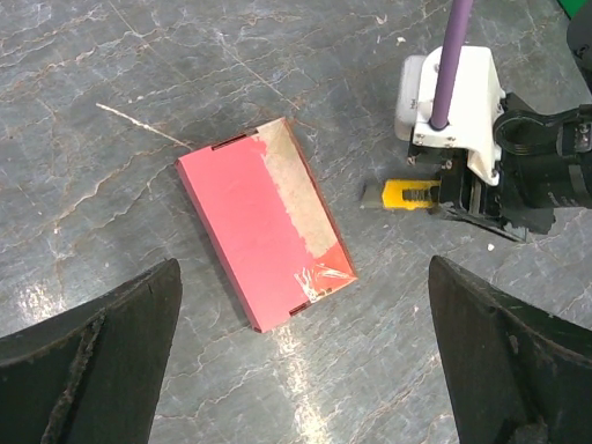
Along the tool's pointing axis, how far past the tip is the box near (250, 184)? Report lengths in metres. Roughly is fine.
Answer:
0.13 metres
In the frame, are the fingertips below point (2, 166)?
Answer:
Yes
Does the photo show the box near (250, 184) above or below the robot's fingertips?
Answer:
Above
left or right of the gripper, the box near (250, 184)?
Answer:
Left
